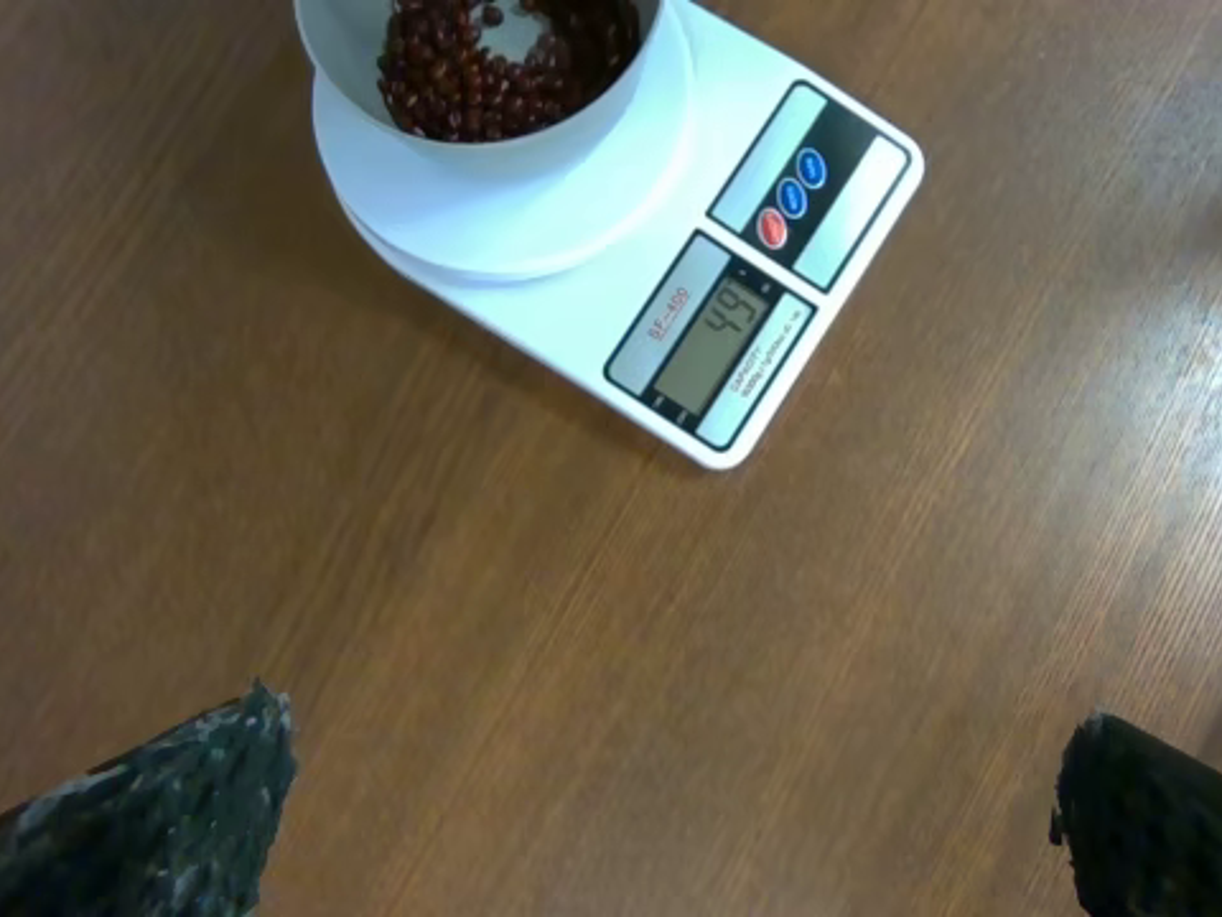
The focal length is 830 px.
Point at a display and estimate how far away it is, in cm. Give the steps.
Location: (734, 309)
Edge pixels: (675, 403), (747, 292)
Apparent span = sqrt((747 - 675)^2 + (403 - 292)^2) = 132 px
Real span ≈ 5.1 cm
Distance = focal length * real span / apparent span = 830 * 5.1 / 132 = 32.1 cm
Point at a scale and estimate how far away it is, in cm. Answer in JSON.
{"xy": [655, 263], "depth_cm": 31.3}
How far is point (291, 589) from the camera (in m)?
0.322
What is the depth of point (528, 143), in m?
0.257
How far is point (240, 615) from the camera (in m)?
0.321
